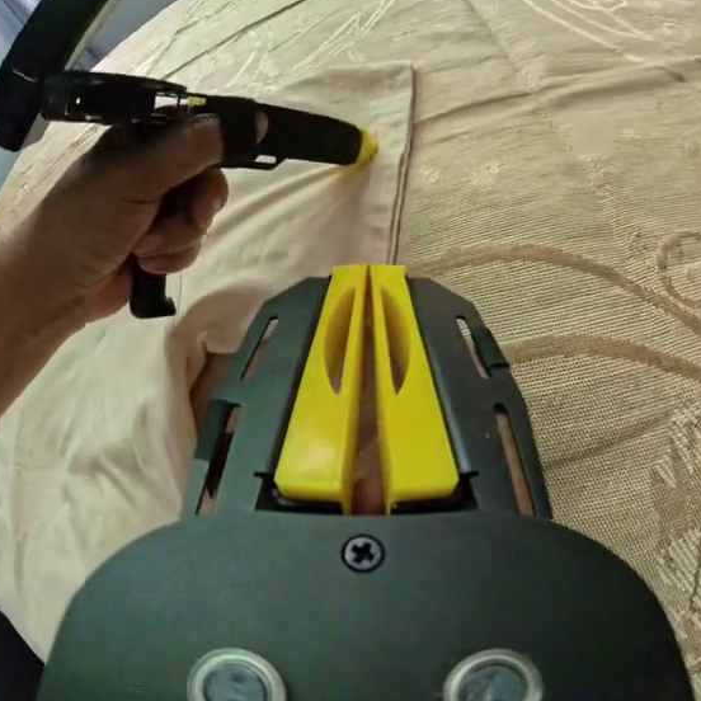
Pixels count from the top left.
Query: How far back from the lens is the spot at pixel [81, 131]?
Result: roughly 0.625 m
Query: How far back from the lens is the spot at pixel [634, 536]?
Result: roughly 0.120 m
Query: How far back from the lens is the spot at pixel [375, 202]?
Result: roughly 0.220 m
